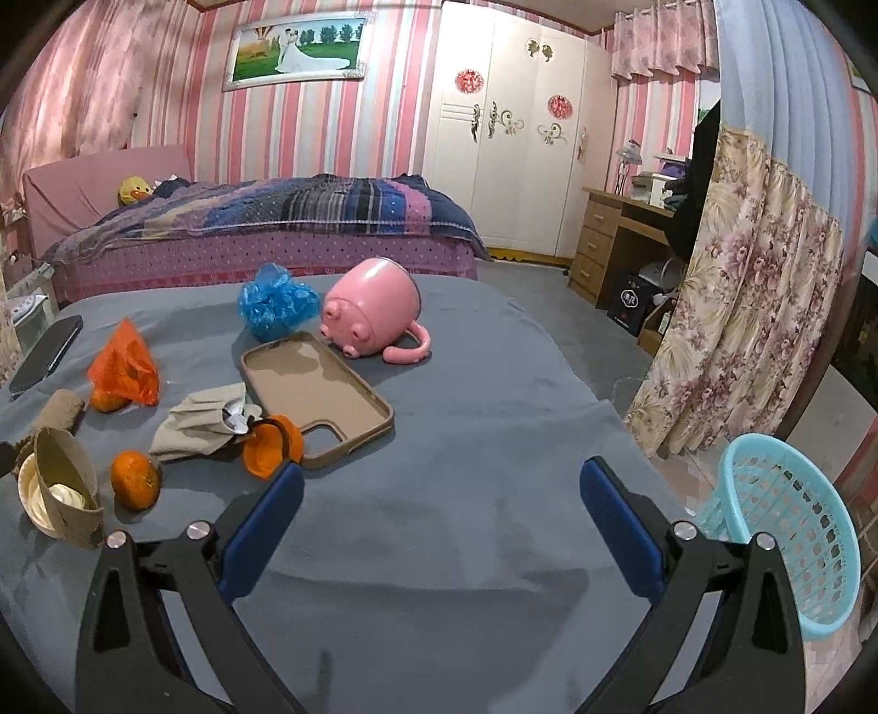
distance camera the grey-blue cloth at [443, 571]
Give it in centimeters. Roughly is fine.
Roughly 14 centimeters
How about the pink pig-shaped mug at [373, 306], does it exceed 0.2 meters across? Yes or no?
No
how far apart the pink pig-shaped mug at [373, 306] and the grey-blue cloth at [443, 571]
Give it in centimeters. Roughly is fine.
Roughly 20 centimeters
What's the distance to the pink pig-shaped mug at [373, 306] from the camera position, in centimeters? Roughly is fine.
Roughly 27 centimeters
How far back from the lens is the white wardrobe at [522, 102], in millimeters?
Roughly 1967 millimeters
